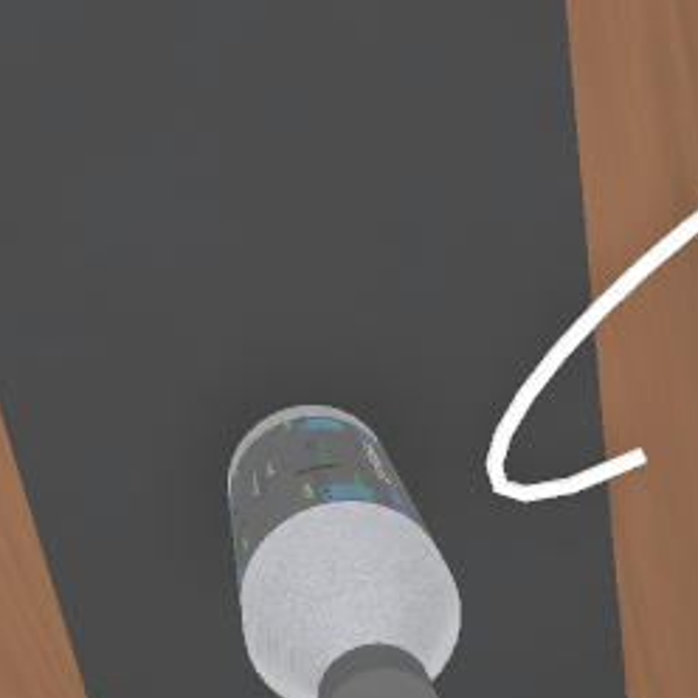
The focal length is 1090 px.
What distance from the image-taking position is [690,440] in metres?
0.46

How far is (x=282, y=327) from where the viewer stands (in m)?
0.42

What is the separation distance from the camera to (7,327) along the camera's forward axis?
1.328ft

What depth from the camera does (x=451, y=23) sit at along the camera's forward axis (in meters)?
0.41

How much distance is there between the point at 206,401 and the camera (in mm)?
423

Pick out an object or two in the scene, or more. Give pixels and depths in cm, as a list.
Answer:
- bottle (341,584): 29.7 cm

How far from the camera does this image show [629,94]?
0.42 m

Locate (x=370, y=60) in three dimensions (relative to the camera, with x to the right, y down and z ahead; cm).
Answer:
(0.5, -9.9, 40.4)

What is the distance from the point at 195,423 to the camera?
424 millimetres

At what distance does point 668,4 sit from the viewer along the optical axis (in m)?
0.42
